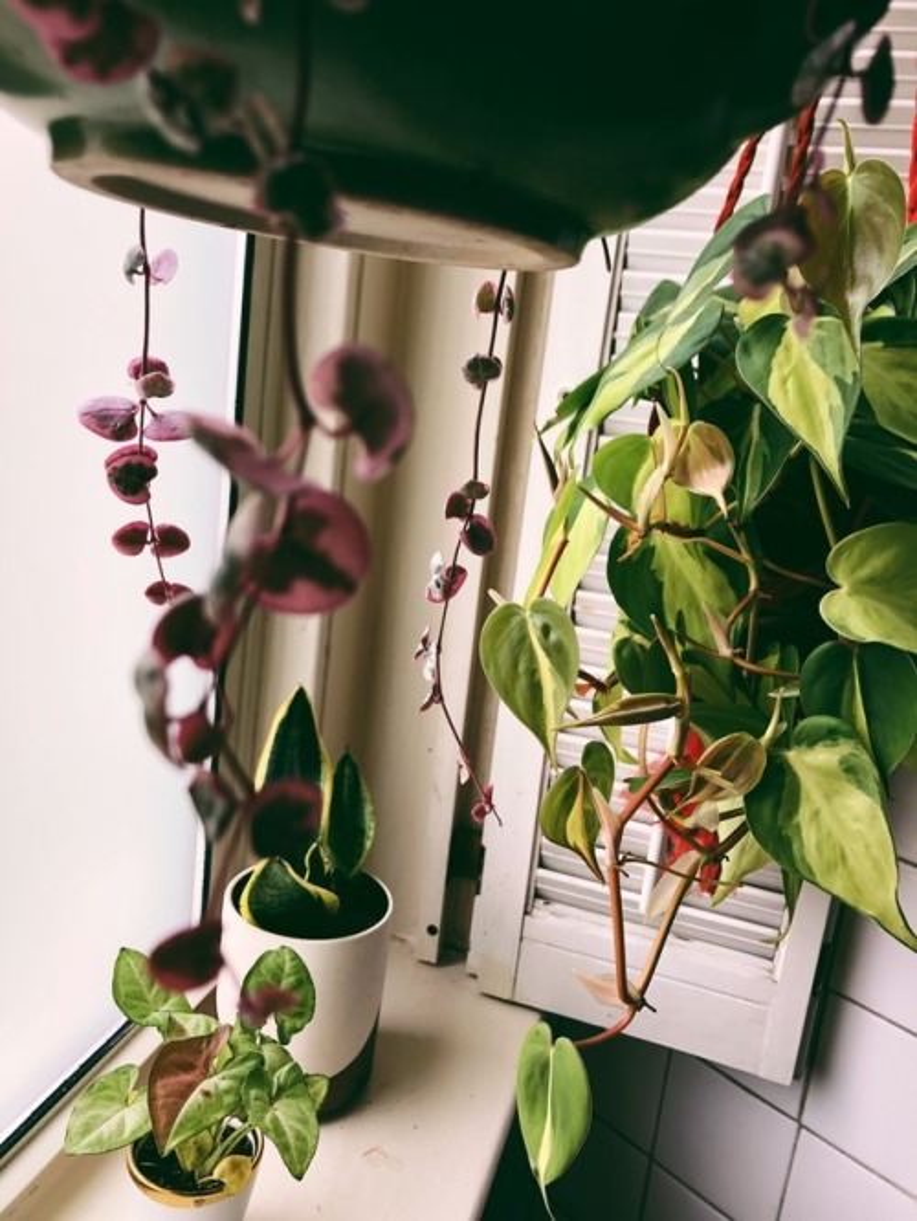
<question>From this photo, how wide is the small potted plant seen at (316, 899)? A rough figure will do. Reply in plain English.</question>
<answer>Just about 95 millimetres.</answer>
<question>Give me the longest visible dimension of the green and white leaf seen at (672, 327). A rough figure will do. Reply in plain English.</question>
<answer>Somewhere around 137 millimetres.</answer>
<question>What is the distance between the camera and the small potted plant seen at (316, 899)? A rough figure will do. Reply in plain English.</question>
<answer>It's about 898 millimetres away.</answer>
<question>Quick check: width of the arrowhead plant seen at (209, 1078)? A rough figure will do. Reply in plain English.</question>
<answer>Just about 146 millimetres.</answer>
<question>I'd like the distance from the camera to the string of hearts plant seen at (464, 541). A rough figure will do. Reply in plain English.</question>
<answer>It's 762 millimetres away.</answer>
